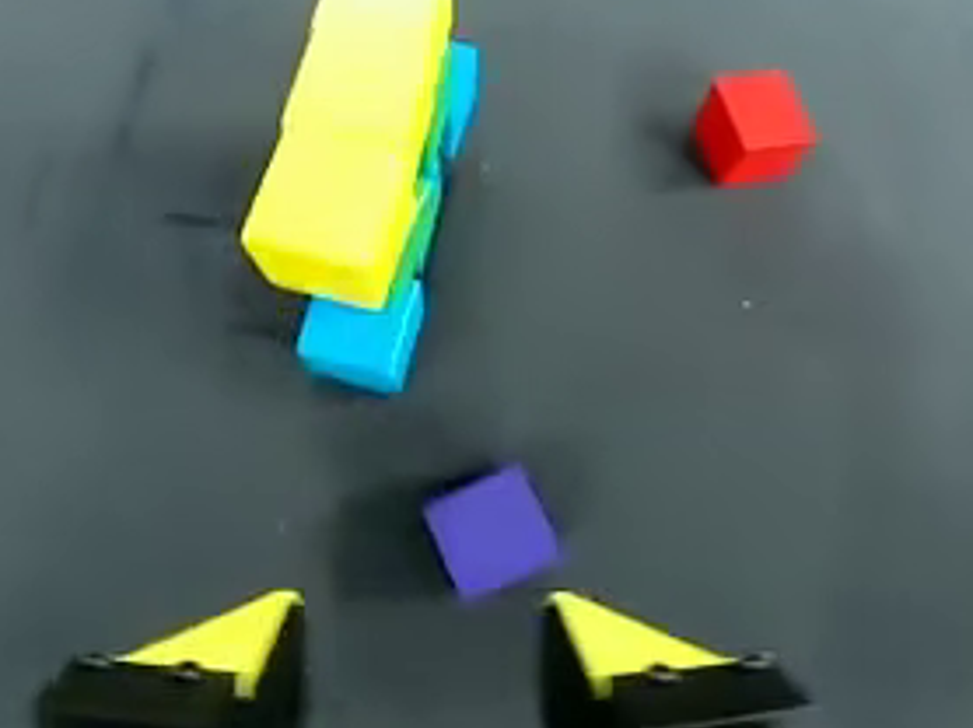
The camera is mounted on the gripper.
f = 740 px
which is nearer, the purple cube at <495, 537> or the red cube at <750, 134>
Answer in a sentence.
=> Of the purple cube at <495, 537> and the red cube at <750, 134>, the shallower in depth is the purple cube.
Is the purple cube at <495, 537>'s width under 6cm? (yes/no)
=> yes
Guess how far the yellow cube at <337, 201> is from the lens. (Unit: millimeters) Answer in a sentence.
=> From the viewpoint of this photo, the yellow cube at <337, 201> is 160mm away.
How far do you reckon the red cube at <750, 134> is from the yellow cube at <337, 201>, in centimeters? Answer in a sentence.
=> distance from the red cube at <750, 134> to the yellow cube at <337, 201> is roughly 15.1cm
